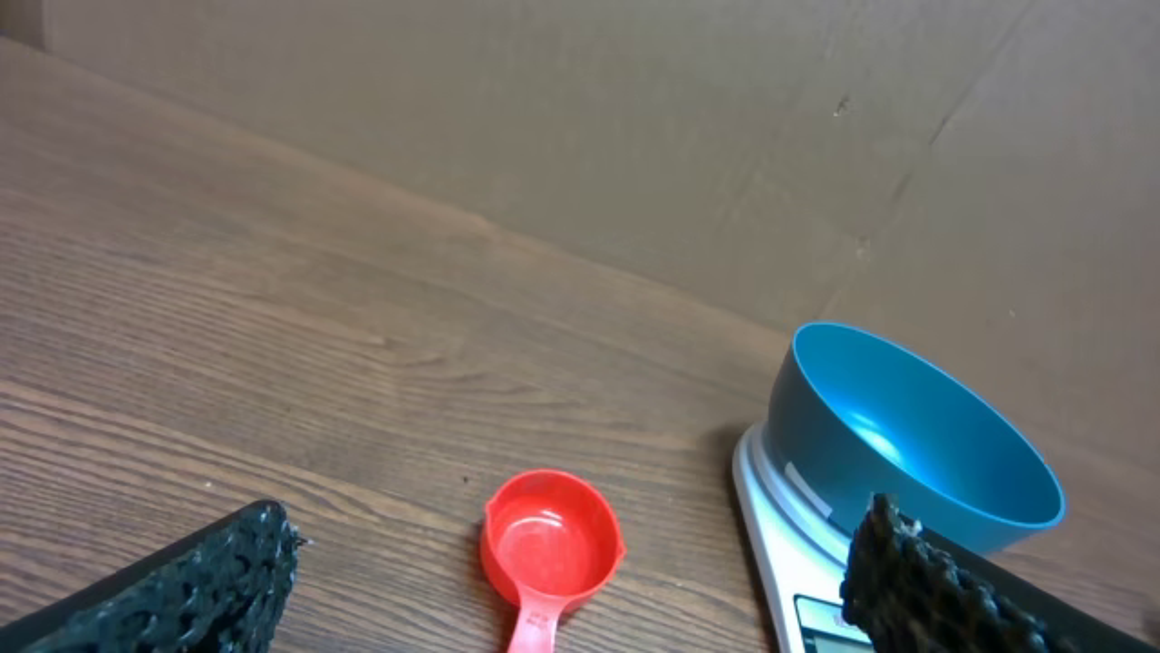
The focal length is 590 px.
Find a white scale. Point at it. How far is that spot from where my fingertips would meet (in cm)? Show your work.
Where the fingertips would meet: at (575, 536), depth ≈ 9.5 cm
White scale: at (800, 543), depth ≈ 33.5 cm
Forward = object depth - fingertip depth = 33.5 - 9.5 = 24.0 cm
Right of the fingertips ≈ 12.6 cm
Down from the fingertips ≈ 8.9 cm
Distance = sqrt(forward^2 + right^2 + down^2) = sqrt(24.0^2 + 12.6^2 + 8.9^2) = 28.5 cm
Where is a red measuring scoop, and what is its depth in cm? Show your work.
Position in the image: (553, 552)
Opposite edges: (529, 473), (570, 610)
Size in pixels = sqrt((570 - 529)^2 + (610 - 473)^2) = 143 px
Physical size ≈ 6.7 cm
Depth = focal length * physical size / size in pixels = 590 * 6.7 / 143 = 27.6 cm
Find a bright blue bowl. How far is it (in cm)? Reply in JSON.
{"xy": [879, 427], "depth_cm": 42.5}
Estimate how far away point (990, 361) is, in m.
0.673
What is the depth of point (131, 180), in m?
0.424
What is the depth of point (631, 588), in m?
0.296
